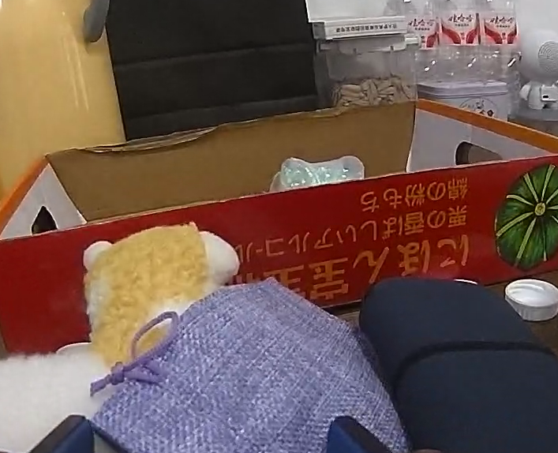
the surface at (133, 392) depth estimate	5.9 inches.
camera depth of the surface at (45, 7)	18.5 inches.
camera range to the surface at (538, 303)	10.7 inches.
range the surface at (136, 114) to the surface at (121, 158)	7.9 inches.
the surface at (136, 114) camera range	25.5 inches.
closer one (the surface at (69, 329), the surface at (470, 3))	The surface at (69, 329).
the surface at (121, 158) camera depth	18.2 inches.
